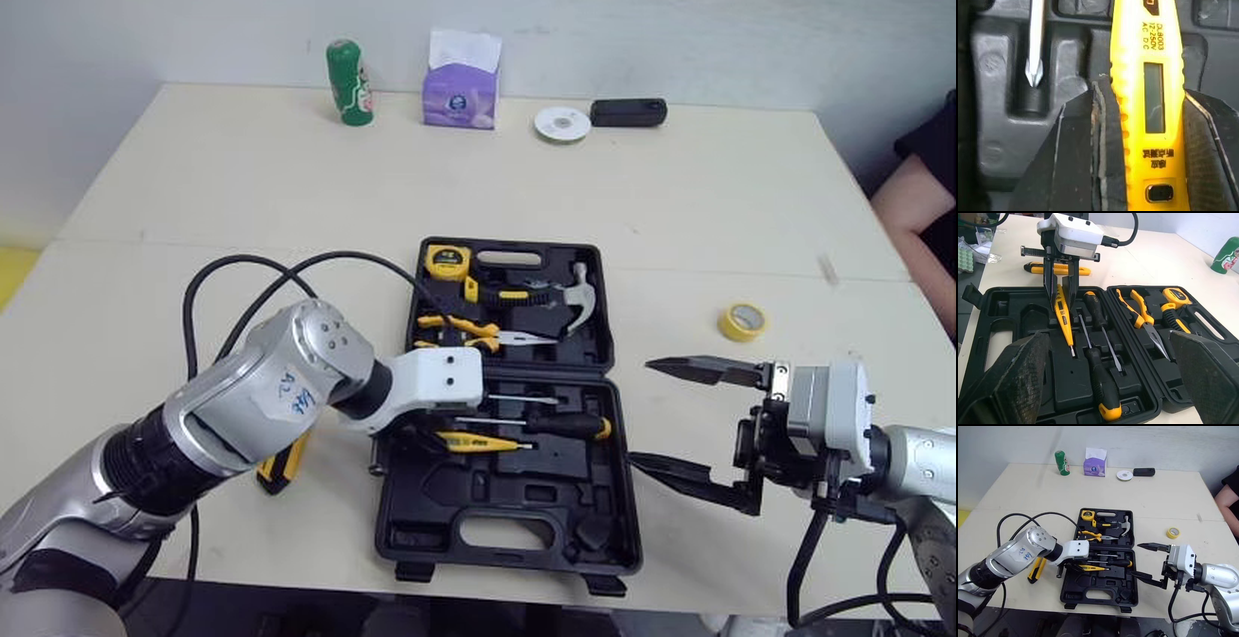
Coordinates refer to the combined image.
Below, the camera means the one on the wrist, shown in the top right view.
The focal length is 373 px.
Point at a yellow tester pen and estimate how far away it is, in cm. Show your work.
Location: (1148, 77)
Edge pixels: (1112, 82), (1183, 78)
Size in pixels = √((1183 − 1112)² + (82 − 78)²) = 71 px
Actual size ≈ 1.8 cm
Distance = focal length × actual size ÷ size in pixels = 373 × 1.8 ÷ 71 = 9.5 cm
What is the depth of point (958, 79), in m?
0.10
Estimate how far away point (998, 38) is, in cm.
10.3
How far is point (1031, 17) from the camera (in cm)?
10.6
